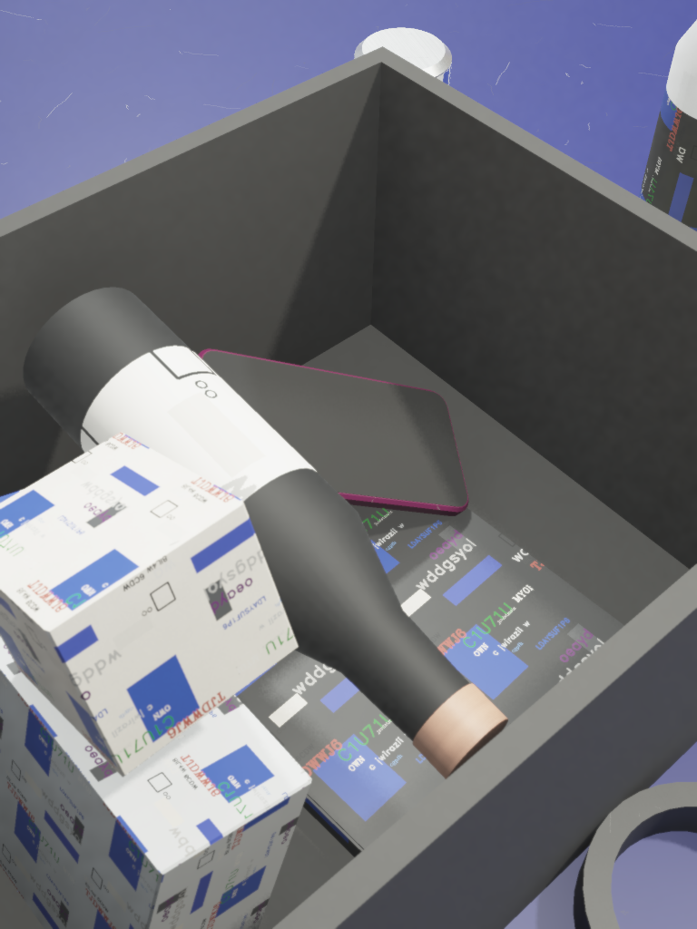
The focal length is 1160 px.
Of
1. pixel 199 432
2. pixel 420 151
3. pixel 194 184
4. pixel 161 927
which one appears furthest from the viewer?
pixel 420 151

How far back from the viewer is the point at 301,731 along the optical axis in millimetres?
488

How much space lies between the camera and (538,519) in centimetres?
58.2

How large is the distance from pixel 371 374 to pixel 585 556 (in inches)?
6.39

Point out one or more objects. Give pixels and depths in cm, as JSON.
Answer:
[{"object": "bottle", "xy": [289, 508], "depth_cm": 41.4}]

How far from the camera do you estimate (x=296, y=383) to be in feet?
1.759

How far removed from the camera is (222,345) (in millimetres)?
593

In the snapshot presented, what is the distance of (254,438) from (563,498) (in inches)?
8.52

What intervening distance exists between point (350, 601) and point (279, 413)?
139mm

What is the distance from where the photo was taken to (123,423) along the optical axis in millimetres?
437

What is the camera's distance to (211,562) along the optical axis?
0.332m

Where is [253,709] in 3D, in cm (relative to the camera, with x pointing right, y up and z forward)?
(-4.1, -10.5, 49.5)

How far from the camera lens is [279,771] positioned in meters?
0.385

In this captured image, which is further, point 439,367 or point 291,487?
point 439,367

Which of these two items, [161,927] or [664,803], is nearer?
[161,927]

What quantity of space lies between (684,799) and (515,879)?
9.5 cm

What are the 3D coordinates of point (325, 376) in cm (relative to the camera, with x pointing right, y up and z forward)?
(-1.1, 4.1, 54.8)

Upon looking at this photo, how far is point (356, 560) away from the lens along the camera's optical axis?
414 millimetres
